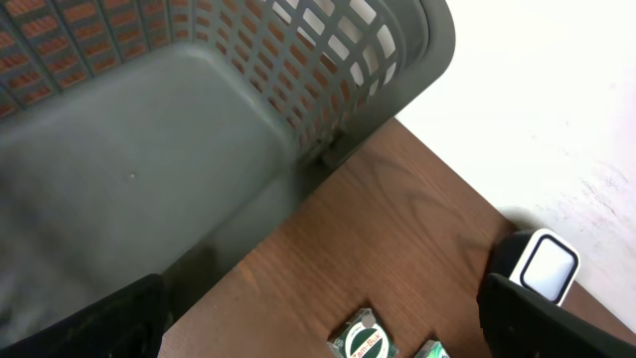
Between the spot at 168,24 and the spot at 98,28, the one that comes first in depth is the spot at 98,28.
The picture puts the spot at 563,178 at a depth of 44.7 centimeters.
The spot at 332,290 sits 41.7 centimeters from the camera.
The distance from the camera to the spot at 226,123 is 40.2 centimeters.
